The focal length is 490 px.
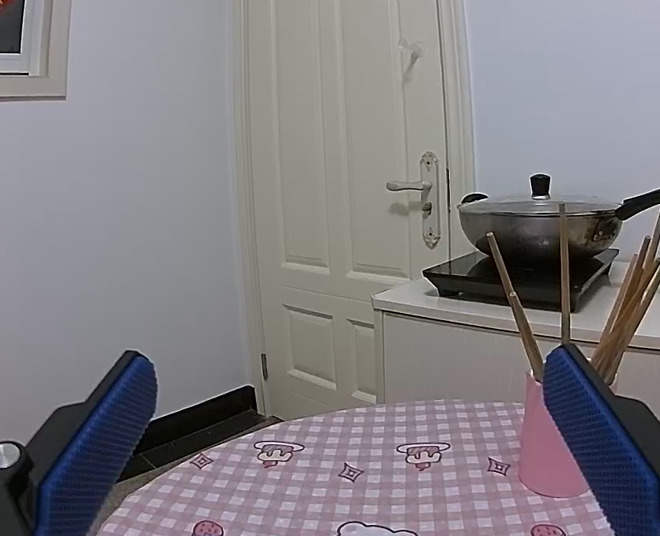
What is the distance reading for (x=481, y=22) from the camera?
1.076 m

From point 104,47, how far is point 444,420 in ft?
5.082

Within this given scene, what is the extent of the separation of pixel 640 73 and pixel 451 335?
716 millimetres

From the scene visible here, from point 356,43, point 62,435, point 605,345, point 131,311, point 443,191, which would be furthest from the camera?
point 131,311

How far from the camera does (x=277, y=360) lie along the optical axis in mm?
1872

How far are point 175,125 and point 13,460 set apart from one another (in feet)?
5.704

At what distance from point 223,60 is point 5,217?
3.300ft

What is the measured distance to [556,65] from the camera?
3.193 ft

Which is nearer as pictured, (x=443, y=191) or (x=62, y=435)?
(x=62, y=435)

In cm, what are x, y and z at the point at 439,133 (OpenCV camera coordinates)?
(28.6, -35.1, 122.5)

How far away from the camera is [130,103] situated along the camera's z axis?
1.513 metres

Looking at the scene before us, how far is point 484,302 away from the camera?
76.3 cm

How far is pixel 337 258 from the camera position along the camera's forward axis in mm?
1558

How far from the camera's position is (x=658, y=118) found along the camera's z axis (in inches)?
32.98

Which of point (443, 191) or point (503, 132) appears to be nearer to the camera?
point (503, 132)

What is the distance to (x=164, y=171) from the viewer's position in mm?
1643

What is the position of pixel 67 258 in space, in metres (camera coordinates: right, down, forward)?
(-0.850, -0.010, 1.426)

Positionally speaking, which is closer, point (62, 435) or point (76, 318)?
point (62, 435)

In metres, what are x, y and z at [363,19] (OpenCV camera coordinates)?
(0.097, -0.735, 1.319)

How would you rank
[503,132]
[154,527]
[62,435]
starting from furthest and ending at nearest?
[503,132], [154,527], [62,435]

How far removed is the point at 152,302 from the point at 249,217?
0.485m

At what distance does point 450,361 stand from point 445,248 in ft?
1.900

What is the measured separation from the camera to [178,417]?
175.2cm
